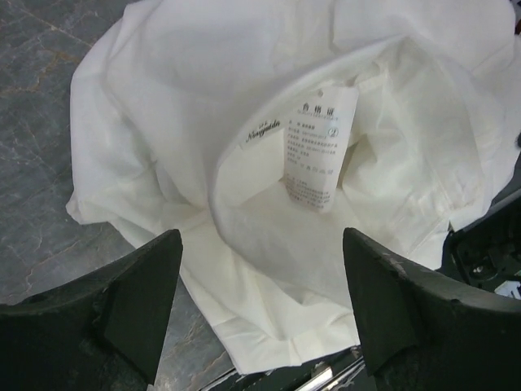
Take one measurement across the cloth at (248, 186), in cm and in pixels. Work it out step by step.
True span ~ 38.4 cm
Edge pixels: (74, 186), (503, 186)
Span in pixels = 503 - 74 = 429 px
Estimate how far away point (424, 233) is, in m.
0.245
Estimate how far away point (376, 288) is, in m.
0.103
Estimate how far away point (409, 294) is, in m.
0.080
